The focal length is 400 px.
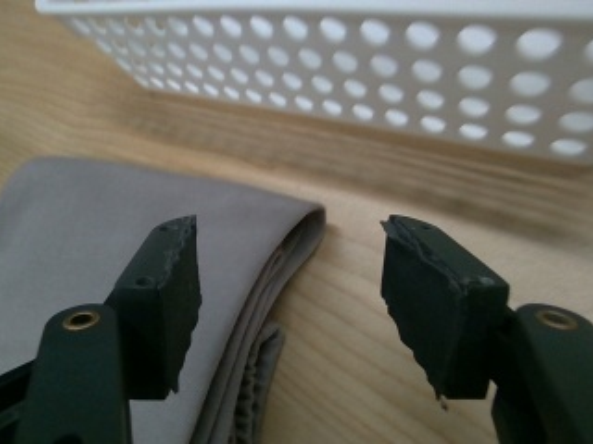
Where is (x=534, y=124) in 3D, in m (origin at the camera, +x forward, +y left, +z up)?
(0.133, -0.074, 0.030)

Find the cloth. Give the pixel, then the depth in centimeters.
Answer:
(54, 269), 20.9 centimeters

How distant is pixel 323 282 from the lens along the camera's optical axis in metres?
0.16

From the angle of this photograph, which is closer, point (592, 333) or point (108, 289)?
point (592, 333)

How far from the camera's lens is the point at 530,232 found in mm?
145

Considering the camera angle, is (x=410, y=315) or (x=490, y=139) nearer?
(x=410, y=315)

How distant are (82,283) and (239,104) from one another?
0.412 ft

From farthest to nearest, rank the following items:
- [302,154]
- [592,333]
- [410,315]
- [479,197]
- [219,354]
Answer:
[302,154], [479,197], [219,354], [410,315], [592,333]

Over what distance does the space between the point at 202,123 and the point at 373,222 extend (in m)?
0.11

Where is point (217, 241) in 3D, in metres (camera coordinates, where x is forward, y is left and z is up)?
(0.177, 0.035, -0.009)

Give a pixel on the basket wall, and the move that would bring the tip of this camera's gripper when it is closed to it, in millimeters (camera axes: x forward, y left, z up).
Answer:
[386, 84], offset (30, -33, 56)

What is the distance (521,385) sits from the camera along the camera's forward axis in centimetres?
6.8

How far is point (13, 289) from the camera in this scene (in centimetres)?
21.1

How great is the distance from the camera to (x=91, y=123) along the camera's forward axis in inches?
10.21

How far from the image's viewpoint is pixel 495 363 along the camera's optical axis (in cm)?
7.4

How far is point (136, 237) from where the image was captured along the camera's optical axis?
0.652 ft

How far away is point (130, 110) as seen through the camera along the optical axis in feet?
0.82

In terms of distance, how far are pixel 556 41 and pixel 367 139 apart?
0.286ft

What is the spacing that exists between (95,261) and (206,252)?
0.07m
